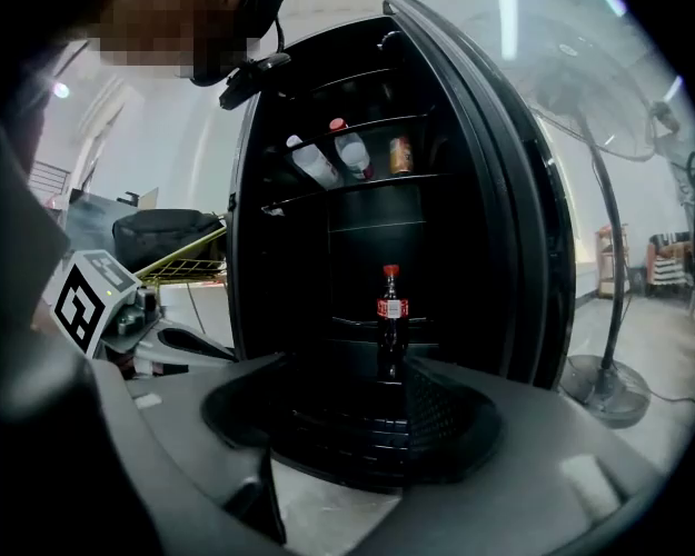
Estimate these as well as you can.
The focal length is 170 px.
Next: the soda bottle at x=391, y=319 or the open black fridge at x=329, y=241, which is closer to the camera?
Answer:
soda bottle
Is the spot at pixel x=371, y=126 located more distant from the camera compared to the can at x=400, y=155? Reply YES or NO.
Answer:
NO
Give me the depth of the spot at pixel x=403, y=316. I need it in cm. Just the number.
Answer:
28.1
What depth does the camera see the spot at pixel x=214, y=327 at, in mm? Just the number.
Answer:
675
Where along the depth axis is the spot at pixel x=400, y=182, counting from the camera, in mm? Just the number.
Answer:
193
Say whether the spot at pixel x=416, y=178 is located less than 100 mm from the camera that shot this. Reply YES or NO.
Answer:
NO
